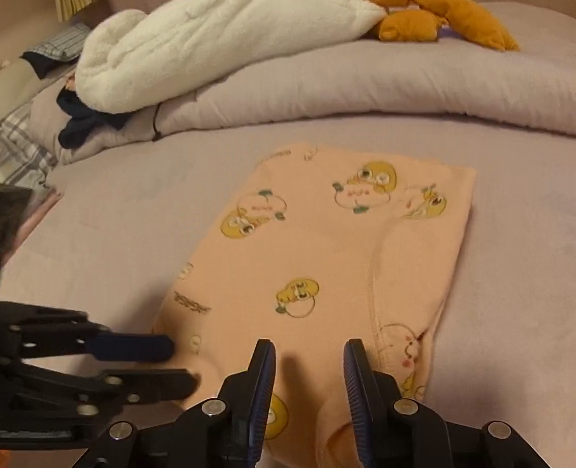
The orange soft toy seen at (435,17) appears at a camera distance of 40.3 centimetres.
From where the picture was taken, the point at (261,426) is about 7.7 centimetres away.
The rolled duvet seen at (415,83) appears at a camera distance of 30.4 centimetres.
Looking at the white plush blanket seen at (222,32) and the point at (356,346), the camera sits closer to the point at (356,346).
